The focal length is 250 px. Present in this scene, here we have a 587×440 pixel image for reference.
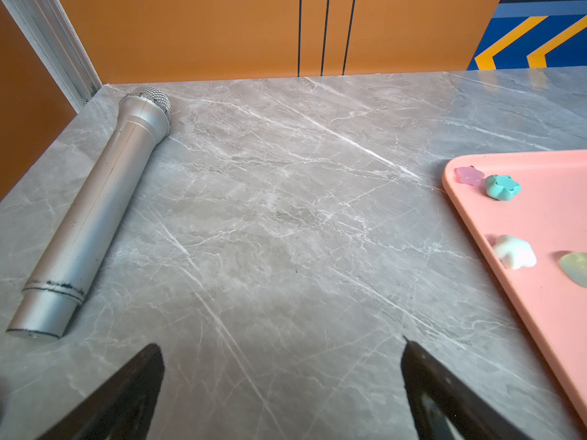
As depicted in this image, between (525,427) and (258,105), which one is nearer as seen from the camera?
(525,427)

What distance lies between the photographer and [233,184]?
22.8 centimetres

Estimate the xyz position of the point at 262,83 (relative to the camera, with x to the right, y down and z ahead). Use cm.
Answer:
(-4.6, -18.6, 35.3)

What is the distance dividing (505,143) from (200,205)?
1.047 feet

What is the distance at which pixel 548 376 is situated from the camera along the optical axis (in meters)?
0.143

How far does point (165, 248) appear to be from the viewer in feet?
0.612

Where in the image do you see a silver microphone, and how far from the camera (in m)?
(98, 213), 0.173 m

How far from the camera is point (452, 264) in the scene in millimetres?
183

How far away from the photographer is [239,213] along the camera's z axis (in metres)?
0.208

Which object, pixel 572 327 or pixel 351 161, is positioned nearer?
pixel 572 327

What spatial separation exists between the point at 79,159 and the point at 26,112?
0.409ft

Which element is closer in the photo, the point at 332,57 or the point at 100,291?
the point at 100,291

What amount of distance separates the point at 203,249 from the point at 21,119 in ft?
0.983

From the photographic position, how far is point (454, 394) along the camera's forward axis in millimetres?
73

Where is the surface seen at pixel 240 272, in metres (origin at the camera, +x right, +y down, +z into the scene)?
(-0.039, 0.035, 0.176)

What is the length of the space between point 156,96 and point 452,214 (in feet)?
0.979

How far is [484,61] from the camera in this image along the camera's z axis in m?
0.406

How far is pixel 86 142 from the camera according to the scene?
26.4cm
